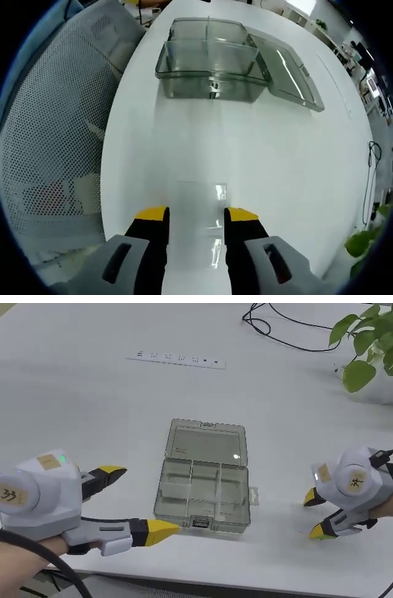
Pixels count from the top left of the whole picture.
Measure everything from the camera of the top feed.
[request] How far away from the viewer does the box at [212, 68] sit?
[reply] 15.5 cm
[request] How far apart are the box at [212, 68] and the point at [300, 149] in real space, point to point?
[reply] 16.3 cm
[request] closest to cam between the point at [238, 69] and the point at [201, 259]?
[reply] The point at [201, 259]
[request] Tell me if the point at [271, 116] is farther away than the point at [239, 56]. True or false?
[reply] True
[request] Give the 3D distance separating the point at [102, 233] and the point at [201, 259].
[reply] 13.0 cm
